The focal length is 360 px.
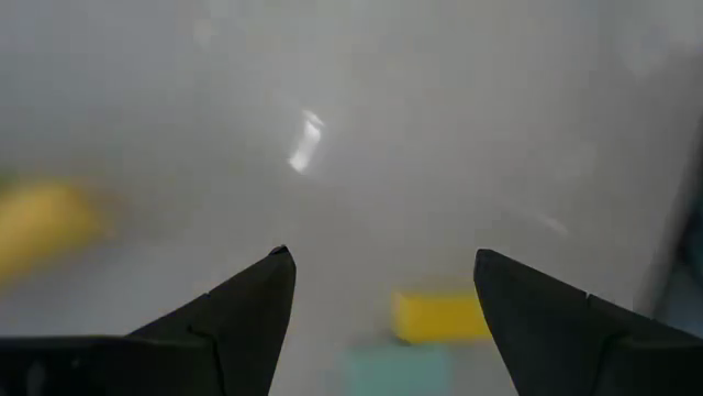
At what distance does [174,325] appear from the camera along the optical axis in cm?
6.1

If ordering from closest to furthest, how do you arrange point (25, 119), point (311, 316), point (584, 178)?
point (25, 119) < point (311, 316) < point (584, 178)

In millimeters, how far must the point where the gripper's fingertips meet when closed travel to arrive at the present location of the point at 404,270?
112

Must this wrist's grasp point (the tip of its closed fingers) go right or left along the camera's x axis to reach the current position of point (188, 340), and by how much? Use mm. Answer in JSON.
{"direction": "left", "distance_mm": 36}

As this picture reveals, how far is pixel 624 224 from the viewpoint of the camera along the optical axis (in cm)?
27.2

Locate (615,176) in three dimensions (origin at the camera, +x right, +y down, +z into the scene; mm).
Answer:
(195, -19, 263)

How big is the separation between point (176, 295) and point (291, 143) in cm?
9.7

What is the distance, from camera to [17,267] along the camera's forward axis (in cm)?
13.7

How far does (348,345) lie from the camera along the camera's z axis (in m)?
0.21

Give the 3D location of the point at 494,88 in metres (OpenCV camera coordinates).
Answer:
(0.088, -0.071, 0.223)

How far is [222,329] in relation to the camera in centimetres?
6.1

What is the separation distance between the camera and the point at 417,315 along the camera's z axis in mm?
221

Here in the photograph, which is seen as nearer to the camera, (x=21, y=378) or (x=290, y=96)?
(x=21, y=378)

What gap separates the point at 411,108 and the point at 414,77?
0.058 ft

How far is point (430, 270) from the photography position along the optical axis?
8.76 inches

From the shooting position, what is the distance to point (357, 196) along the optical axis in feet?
0.67

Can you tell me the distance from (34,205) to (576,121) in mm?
304

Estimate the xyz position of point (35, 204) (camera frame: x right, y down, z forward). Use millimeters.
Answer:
(-123, 1, 135)

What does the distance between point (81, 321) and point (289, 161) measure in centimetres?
12.5

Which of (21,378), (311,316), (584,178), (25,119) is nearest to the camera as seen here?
(21,378)

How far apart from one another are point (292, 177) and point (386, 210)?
0.06 meters

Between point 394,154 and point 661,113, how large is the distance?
0.745 feet

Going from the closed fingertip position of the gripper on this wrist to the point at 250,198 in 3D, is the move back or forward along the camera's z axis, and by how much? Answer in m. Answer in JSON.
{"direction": "forward", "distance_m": 0.075}

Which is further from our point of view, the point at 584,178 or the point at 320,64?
the point at 584,178

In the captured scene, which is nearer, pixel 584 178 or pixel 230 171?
pixel 230 171

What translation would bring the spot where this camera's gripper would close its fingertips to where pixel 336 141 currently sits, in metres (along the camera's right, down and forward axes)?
(-0.020, -0.052, 0.086)

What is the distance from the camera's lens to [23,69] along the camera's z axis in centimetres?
15.0
